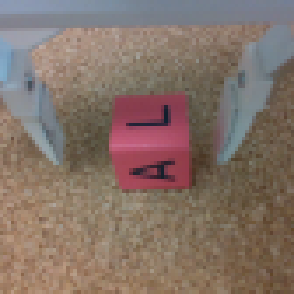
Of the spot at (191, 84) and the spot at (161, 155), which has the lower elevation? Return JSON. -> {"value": "spot at (191, 84)"}
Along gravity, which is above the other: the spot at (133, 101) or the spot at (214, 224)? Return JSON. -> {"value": "spot at (133, 101)"}
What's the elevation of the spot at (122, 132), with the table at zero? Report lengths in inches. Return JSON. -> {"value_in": 1.4}
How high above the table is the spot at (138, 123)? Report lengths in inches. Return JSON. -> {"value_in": 1.4}
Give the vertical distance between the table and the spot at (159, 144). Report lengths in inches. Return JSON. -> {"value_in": 1.3}
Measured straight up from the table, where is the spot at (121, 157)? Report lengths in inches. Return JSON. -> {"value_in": 1.1}
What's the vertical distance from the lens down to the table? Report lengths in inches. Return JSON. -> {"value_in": 6.4}
